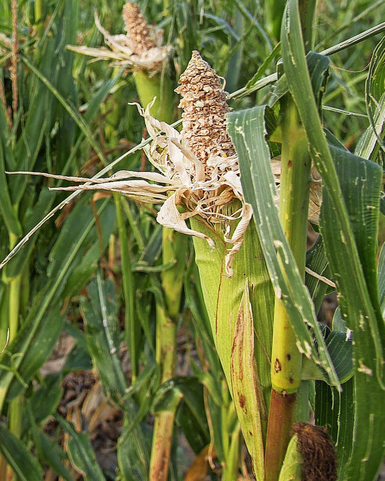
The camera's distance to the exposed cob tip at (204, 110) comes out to 63.6 centimeters.
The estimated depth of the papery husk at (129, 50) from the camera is 101.4 centimeters.
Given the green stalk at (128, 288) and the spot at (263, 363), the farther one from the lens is the green stalk at (128, 288).
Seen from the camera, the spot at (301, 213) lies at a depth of 55.9 centimeters.
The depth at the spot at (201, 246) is 63.8 centimeters.
